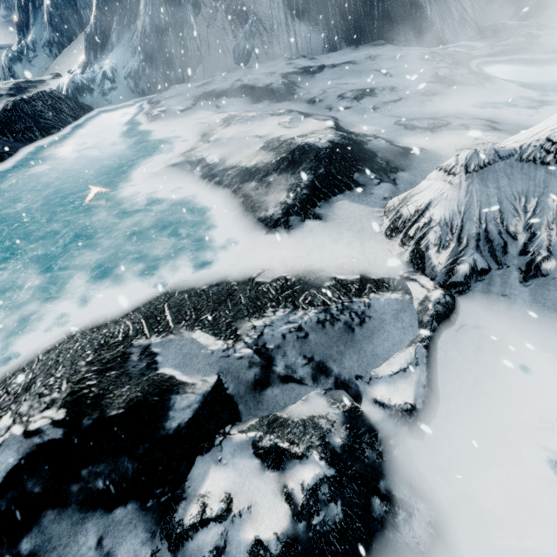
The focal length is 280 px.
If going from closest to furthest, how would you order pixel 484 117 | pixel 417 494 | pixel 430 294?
pixel 417 494
pixel 430 294
pixel 484 117

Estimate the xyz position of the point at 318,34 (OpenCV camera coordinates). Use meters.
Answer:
(2.46, -15.15, 17.28)

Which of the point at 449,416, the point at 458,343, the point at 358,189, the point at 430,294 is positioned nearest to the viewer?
the point at 449,416

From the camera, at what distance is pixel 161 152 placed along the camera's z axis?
31.6 feet

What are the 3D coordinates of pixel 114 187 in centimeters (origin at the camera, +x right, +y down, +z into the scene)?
(-484, -268, 821)

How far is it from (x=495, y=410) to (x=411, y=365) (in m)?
0.97

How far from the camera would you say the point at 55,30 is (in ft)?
73.2

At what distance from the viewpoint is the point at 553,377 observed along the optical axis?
3.34 m

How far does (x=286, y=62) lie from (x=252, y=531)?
64.3 feet

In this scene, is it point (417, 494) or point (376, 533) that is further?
point (417, 494)

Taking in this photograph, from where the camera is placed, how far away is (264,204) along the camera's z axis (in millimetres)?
6105

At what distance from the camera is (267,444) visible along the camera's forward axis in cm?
257

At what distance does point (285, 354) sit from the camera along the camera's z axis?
3357 mm

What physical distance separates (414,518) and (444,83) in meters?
14.3

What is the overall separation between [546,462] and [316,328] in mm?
2619

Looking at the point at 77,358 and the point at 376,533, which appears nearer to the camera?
the point at 376,533

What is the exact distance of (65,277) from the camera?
5.63 meters

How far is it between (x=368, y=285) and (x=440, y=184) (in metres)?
2.24

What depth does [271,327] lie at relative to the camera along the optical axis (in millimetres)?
3605

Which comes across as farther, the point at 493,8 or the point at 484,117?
the point at 493,8

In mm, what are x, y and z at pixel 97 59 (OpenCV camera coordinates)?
(-10689, -12956, 16484)

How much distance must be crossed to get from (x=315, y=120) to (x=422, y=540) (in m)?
9.65

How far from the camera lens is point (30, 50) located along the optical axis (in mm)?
22094
